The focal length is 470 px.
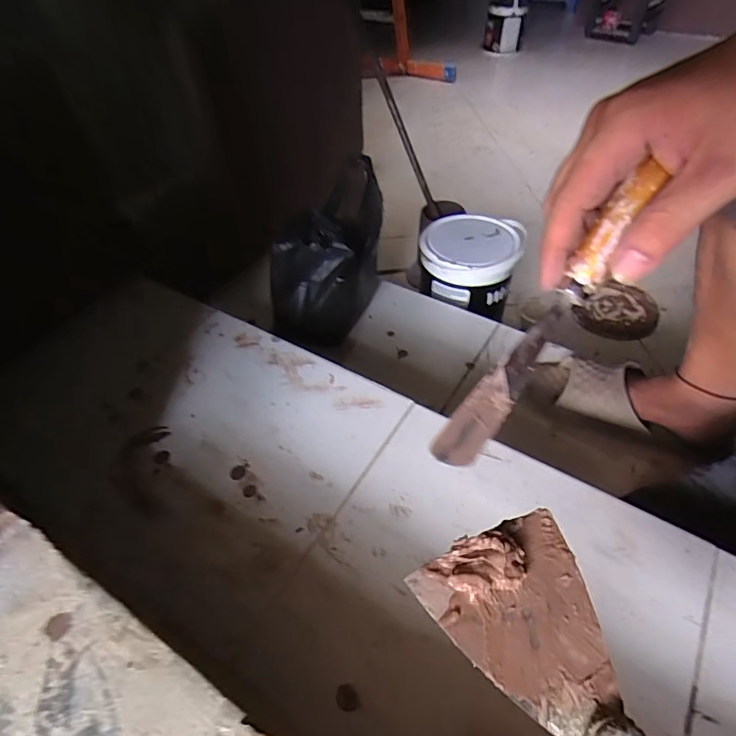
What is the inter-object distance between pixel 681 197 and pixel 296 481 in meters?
0.382

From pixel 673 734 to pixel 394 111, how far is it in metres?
0.978

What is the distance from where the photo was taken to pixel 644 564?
0.407 metres

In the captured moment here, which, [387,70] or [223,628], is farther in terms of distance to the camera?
[387,70]

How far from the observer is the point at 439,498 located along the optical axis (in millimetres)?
447

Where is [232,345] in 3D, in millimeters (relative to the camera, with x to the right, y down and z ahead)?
(-171, -29, 596)

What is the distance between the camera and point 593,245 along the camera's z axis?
0.757ft

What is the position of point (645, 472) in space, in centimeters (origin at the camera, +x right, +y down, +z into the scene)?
(35.7, 13.5, 60.7)

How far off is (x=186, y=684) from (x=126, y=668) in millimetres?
39

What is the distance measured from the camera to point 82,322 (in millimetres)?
619

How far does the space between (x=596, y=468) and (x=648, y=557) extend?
221mm

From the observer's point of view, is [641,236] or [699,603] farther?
[699,603]

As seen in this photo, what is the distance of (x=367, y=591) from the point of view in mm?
398

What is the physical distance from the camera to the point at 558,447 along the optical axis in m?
0.635

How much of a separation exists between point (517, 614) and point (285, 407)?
341mm

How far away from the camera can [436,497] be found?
44.8 cm

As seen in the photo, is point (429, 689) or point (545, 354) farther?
point (545, 354)

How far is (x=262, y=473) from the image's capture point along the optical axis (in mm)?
473

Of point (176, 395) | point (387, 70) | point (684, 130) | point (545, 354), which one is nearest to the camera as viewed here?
point (684, 130)

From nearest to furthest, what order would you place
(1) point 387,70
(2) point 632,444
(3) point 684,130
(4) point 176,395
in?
1. (3) point 684,130
2. (4) point 176,395
3. (2) point 632,444
4. (1) point 387,70

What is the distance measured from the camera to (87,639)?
28.7cm

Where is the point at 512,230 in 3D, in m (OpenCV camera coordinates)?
(0.269, -0.258, 0.881)

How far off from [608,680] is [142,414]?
0.487m
